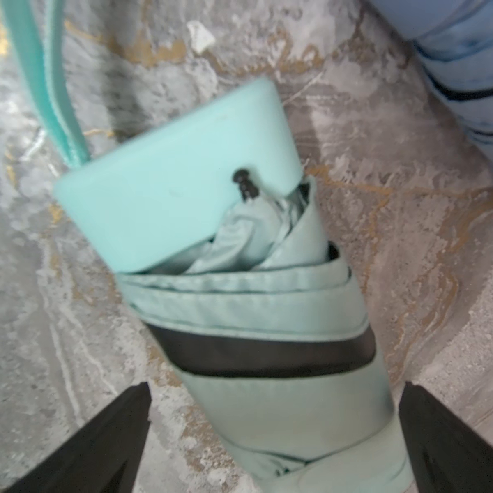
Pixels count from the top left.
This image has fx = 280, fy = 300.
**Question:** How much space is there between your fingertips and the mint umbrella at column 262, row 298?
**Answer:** 0.051 meters.

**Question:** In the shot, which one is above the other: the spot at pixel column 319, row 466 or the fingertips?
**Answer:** The fingertips.

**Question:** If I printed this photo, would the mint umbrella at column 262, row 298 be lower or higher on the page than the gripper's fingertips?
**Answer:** Higher.

